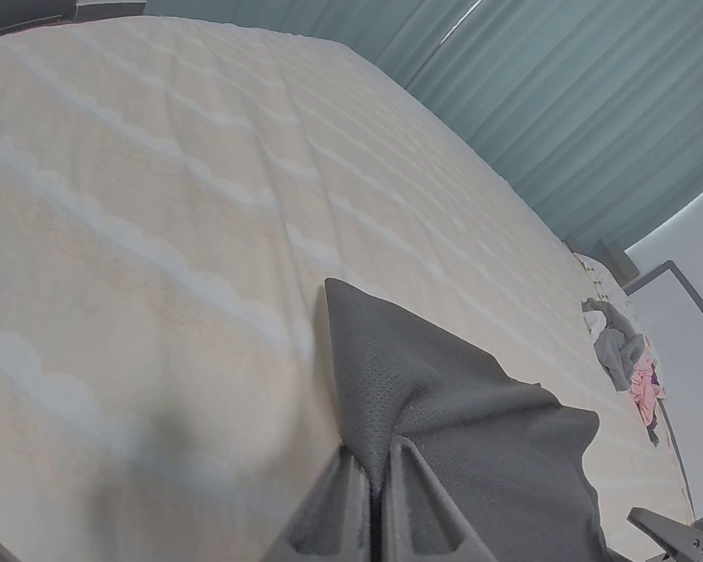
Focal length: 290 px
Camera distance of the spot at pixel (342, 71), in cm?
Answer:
62.7 centimeters.
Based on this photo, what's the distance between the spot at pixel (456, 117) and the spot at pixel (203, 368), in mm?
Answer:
1597 millimeters.
